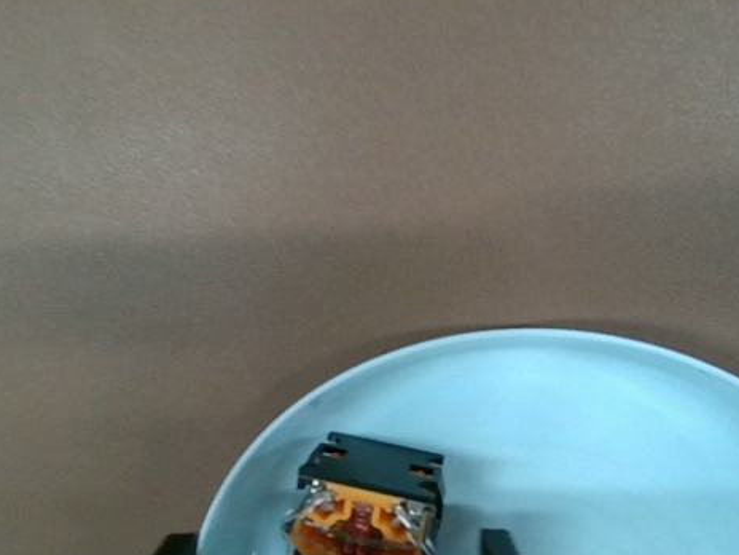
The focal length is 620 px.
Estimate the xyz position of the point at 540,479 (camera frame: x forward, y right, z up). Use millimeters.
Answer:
(155, 44, -52)

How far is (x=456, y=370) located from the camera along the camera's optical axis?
0.15 m

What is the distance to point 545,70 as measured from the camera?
5.74 inches

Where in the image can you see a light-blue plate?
(660, 460)

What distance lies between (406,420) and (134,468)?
0.09 m

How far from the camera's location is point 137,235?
0.563 ft

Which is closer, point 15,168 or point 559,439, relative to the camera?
point 559,439

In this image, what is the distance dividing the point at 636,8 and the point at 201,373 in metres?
0.14

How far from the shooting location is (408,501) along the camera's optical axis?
13.8 centimetres

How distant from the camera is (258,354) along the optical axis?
0.17m

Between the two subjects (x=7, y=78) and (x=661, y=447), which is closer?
(x=661, y=447)

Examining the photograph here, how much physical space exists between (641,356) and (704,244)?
32 mm

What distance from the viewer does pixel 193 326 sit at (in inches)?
6.76

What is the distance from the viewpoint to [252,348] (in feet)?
0.56

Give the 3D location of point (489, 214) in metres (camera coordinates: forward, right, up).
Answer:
(0.152, 0.029, 0.015)

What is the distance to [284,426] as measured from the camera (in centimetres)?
15.0

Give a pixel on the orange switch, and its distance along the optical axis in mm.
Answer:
[362,554], 138 mm

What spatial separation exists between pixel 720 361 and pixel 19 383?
19.5cm
